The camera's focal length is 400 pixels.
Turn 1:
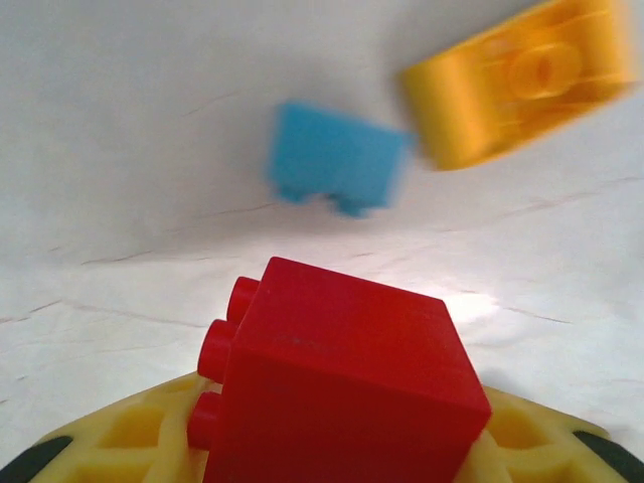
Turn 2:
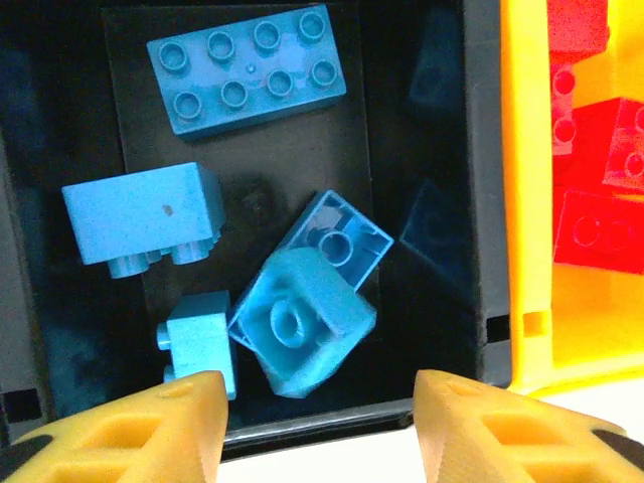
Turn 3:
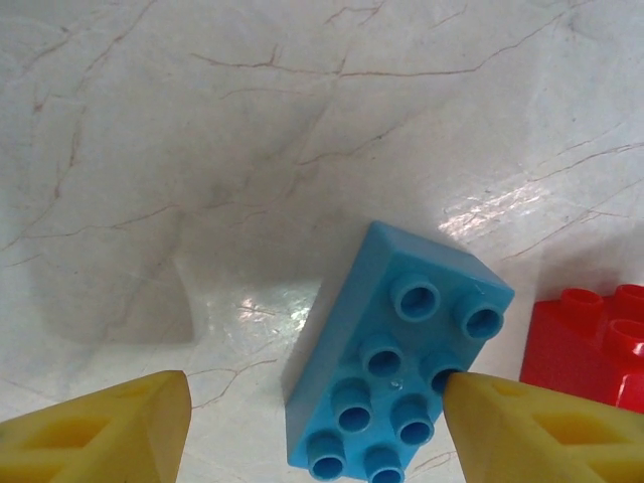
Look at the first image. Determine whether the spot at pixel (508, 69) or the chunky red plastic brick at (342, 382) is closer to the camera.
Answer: chunky red plastic brick at (342, 382)
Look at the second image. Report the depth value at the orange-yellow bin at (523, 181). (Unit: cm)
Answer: 9.6
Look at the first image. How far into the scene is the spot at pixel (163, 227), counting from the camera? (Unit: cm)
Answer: 12.5
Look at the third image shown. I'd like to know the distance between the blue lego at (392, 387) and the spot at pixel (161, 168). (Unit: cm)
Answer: 7.4
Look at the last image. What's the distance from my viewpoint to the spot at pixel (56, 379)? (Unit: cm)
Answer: 10.6
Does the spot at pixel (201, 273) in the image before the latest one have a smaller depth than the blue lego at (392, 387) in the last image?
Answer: nope
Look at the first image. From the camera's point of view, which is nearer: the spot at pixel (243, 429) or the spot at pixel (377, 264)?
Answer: spot at pixel (243, 429)
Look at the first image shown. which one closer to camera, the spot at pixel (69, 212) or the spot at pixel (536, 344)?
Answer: spot at pixel (69, 212)
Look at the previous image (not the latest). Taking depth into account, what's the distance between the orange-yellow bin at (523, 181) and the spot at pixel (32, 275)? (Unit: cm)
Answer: 11.4
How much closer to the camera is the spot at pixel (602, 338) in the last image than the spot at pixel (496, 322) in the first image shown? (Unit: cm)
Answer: 5.7
